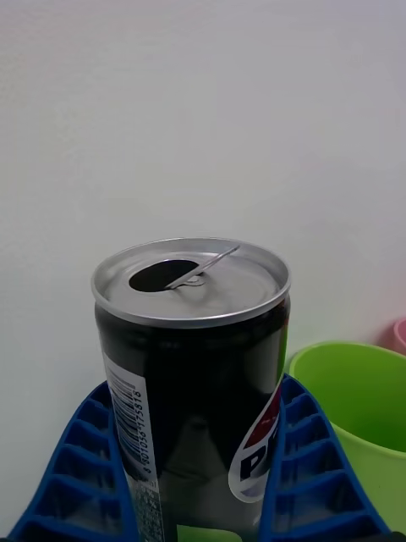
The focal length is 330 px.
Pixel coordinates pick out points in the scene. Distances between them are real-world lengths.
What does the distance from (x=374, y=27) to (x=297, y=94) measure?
104 mm

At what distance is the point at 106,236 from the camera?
23.5cm

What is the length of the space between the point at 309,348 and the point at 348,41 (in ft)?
0.999

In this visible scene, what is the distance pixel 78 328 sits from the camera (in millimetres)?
244

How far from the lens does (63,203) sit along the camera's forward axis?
0.706ft

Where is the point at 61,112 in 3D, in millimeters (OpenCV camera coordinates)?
(-86, -98, 201)

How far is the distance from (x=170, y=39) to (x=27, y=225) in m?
0.154

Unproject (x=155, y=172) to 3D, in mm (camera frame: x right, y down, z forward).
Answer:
(-33, -72, 238)

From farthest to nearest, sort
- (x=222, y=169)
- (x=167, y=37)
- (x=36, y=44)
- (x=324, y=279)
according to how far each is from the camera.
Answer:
(x=324, y=279) > (x=222, y=169) > (x=167, y=37) > (x=36, y=44)

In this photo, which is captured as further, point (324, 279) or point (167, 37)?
point (324, 279)

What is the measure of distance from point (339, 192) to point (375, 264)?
12.2cm

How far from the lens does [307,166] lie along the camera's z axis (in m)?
0.305

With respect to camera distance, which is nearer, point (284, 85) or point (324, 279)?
point (284, 85)

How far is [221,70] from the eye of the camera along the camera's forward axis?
0.241m

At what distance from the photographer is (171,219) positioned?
0.836 feet

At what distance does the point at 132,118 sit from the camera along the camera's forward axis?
8.71 inches

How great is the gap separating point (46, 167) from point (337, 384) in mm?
391

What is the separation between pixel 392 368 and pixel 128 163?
36.6cm

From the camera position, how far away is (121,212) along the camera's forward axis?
23.5 centimetres

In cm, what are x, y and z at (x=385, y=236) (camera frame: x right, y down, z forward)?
(21.9, -4.3, 39.5)

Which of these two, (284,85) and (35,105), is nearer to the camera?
(35,105)

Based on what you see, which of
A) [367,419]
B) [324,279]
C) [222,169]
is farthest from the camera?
[367,419]

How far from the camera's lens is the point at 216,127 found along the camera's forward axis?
251 millimetres
